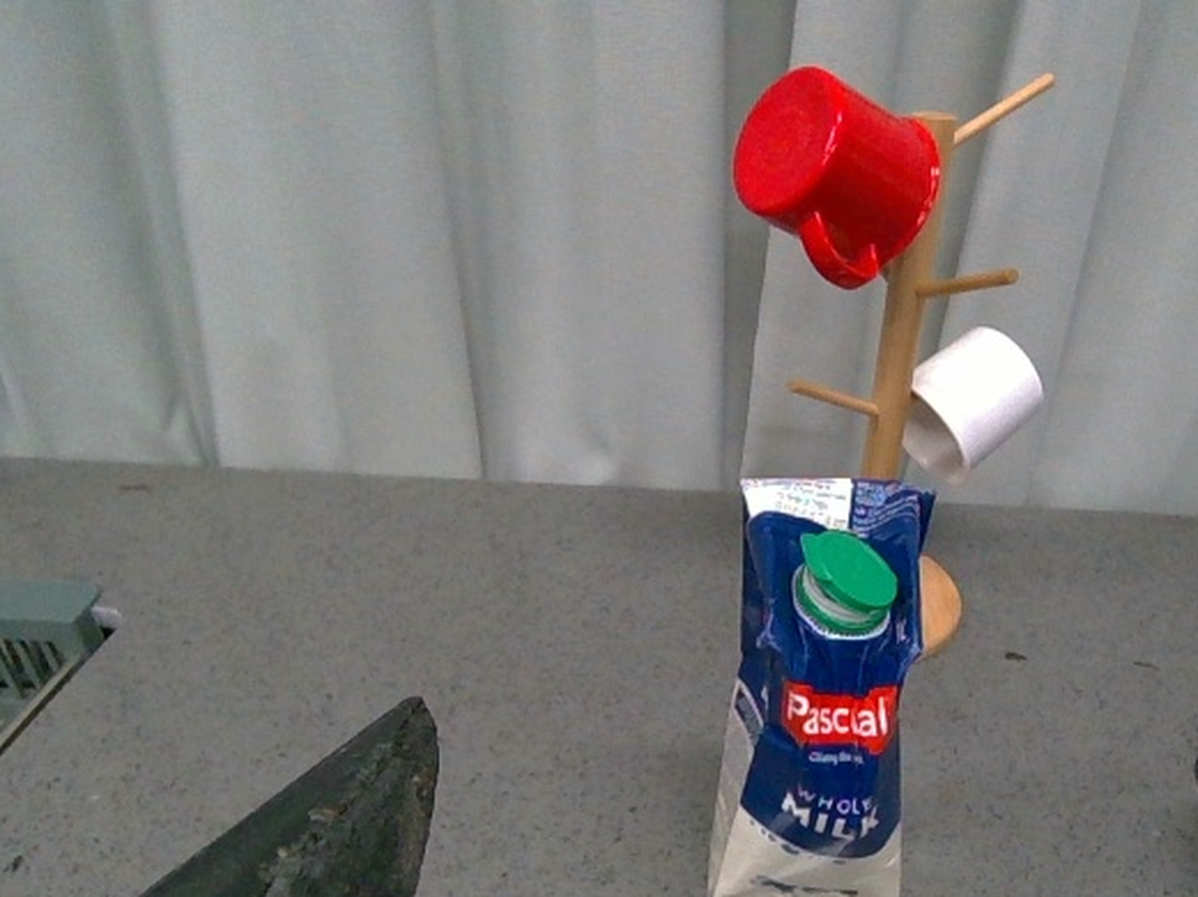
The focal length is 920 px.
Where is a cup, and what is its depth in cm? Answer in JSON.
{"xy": [838, 171], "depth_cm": 38.7}
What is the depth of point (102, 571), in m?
0.586
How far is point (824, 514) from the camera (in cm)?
30.4
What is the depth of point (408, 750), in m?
0.091
